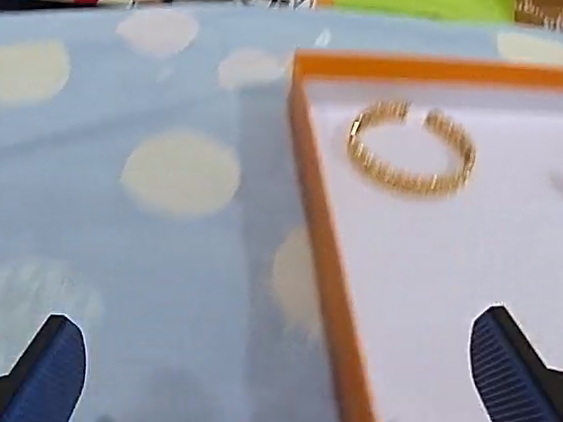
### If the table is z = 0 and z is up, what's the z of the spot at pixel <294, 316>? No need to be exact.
approximately 0 cm

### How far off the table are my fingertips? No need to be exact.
approximately 7 cm

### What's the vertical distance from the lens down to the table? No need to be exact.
approximately 18 cm

